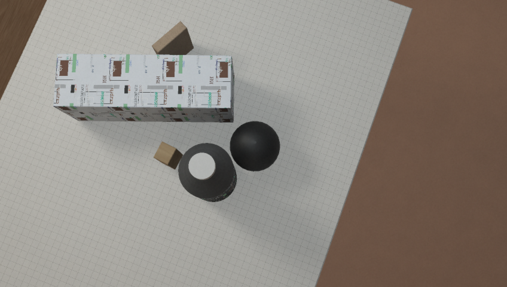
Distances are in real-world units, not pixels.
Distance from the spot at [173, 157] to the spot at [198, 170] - 130mm
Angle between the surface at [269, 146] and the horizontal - 37 deg
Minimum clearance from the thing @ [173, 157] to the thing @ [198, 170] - 22mm
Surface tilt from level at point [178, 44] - 90 deg
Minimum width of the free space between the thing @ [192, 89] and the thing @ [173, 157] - 39mm
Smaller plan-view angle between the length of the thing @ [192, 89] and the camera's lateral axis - 1 deg
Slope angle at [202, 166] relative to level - 0 deg
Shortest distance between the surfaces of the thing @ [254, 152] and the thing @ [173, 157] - 71mm
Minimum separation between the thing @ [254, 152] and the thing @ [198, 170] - 4mm
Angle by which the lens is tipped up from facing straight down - 9 deg
